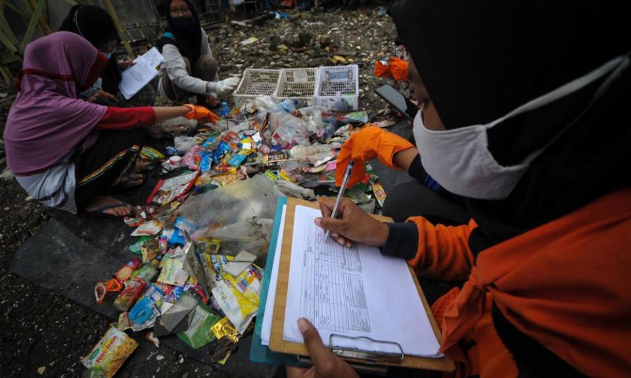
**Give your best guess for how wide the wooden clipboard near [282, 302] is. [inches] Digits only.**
9.0

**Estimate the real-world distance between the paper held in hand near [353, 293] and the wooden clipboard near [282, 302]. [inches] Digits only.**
3.6

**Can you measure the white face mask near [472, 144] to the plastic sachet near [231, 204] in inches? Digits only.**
23.3

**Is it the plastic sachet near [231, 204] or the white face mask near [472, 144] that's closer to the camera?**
white face mask

